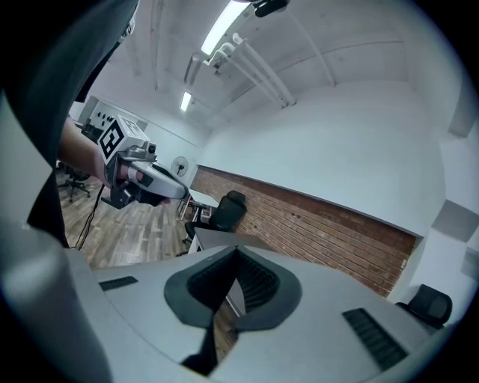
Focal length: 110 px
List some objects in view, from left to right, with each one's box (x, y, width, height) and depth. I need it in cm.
white standing fan: [171, 156, 18, 21]; 373.0 cm
fluorescent ceiling light: [180, 92, 12, 19]; 225.5 cm
white table: [180, 189, 39, 32]; 204.9 cm
black office chair: [183, 191, 64, 52]; 172.8 cm

